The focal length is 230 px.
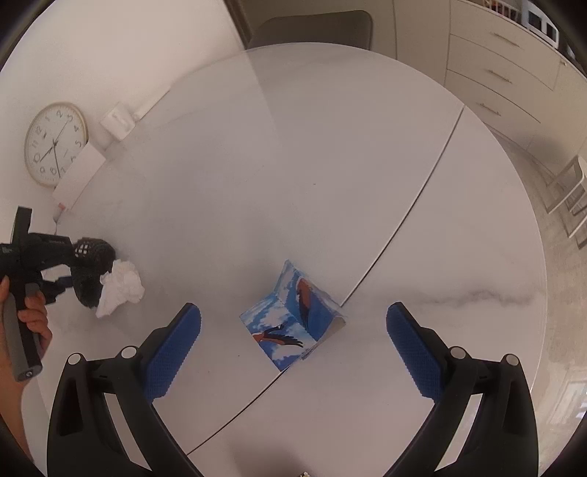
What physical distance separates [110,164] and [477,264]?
0.710 meters

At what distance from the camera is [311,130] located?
0.255 m

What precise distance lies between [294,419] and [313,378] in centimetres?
4.0

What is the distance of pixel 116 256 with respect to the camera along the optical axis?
0.257 metres

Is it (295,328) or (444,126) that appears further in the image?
(444,126)

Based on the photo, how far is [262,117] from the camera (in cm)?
29.4

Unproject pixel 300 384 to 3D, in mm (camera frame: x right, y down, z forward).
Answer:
(6, 108, 147)

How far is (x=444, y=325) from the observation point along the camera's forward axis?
0.138 m

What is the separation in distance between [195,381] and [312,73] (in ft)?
1.589

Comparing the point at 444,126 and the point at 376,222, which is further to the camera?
the point at 444,126

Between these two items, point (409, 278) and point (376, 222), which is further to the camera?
point (376, 222)

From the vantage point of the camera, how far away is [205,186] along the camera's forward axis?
0.849 ft

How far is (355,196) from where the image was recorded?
0.203 metres

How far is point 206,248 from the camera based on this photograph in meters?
0.219

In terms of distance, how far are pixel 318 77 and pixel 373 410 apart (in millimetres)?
459

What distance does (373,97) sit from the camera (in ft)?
0.865

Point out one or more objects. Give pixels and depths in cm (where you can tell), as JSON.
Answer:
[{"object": "wall clock", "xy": [55, 143]}, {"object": "chair", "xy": [312, 26]}, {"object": "crumpled white tissue", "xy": [122, 286], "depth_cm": 20.2}]

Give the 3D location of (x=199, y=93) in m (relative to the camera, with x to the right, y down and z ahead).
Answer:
(-0.224, -0.356, 0.421)
